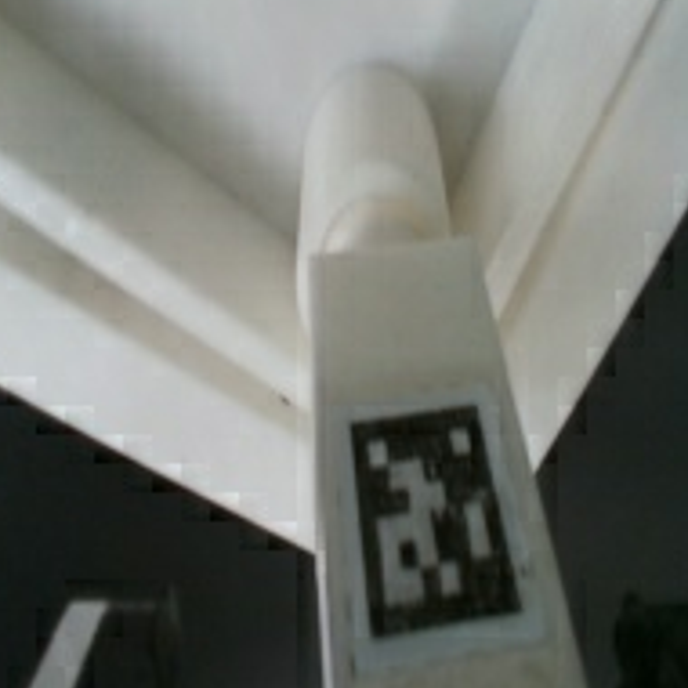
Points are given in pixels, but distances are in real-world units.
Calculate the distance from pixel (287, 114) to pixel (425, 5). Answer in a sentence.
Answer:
A straight line from pixel (287, 114) to pixel (425, 5) would be 3.4 centimeters long.
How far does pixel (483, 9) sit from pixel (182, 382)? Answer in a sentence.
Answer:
In the real scene, pixel (182, 382) and pixel (483, 9) are separated by 8.1 centimeters, point to point.
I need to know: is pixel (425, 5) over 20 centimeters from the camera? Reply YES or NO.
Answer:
NO
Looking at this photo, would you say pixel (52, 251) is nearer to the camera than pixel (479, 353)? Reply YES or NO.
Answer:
NO
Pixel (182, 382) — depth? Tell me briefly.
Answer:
The distance between the lens and pixel (182, 382) is 12.9 centimeters.
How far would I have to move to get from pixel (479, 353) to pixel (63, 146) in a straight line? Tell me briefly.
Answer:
distance from pixel (479, 353) to pixel (63, 146) is roughly 8.7 centimeters
